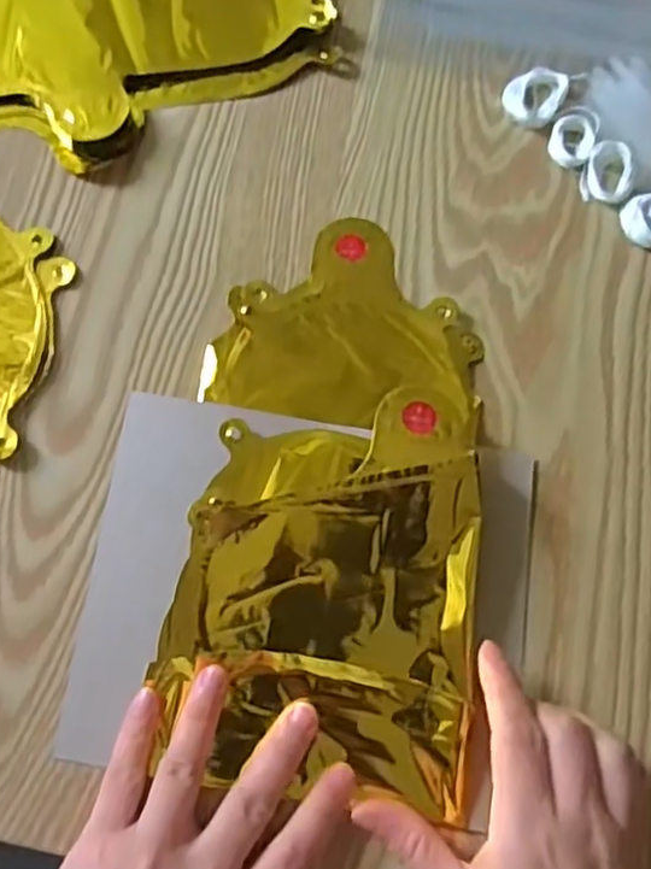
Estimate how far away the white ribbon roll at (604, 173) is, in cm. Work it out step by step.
Edge pixels: (609, 139), (609, 207)
Real size: about 3.6 cm
Size in pixels = 207 - 139 = 68 px
Focal length: about 770 px
Distance from the camera = focal length * real size / size in pixels = 770 * 3.6 / 68 = 40.8 cm
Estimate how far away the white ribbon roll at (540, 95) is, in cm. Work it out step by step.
Edge pixels: (501, 96), (568, 96)
Real size: about 3.7 cm
Size in pixels = 568 - 501 = 67 px
Distance from the camera = focal length * real size / size in pixels = 770 * 3.7 / 67 = 42.5 cm
